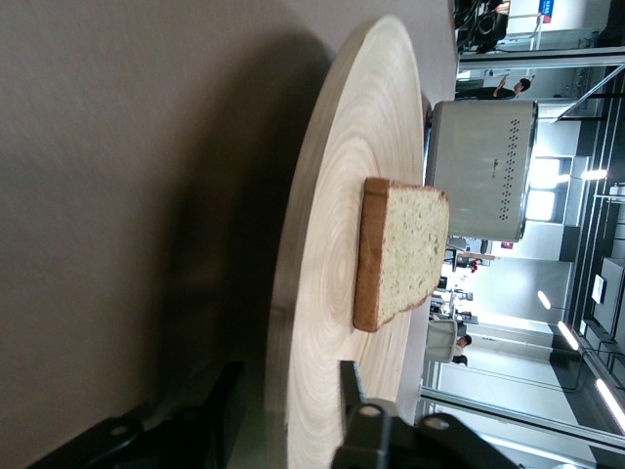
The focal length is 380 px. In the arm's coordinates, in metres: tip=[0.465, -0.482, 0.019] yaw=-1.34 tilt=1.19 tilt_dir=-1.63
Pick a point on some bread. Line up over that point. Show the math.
Bread: pixel (404, 219)
Spot straight below the gripper: (291, 381)
Error right in the image ≈ 0.137 m
Error up in the image ≈ 0.036 m
Image right, in the arm's axes = (cos(yaw), sin(yaw)) = (cos(-1.34), sin(-1.34)) = (0.229, -0.973)
Image up, in the arm's axes = (-sin(yaw), cos(yaw)) = (0.973, 0.229)
Move = error right * image right + error up * image up = 0.137 * (0.229, -0.973) + 0.036 * (0.973, 0.229) = (0.066, -0.125) m
Target = tip + move = (0.465, -0.482) + (0.066, -0.125) = (0.531, -0.607) m
Distance to move = sqrt(0.066^2 + (-0.125)^2) = 0.141 m
Lined up before moving (within 0.02 m)? 0.141 >= 0.02, so no
